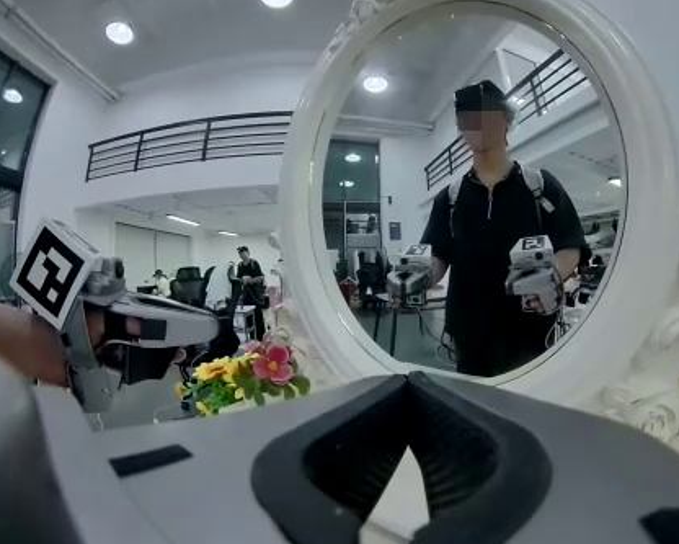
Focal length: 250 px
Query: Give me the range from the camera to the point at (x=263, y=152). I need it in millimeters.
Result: 3894
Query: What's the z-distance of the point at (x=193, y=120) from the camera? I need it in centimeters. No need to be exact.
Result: 388
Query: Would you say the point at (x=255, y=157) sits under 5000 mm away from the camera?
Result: Yes
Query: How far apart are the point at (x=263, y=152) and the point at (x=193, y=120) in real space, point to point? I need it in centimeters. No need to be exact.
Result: 156
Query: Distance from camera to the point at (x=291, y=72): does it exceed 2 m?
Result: Yes
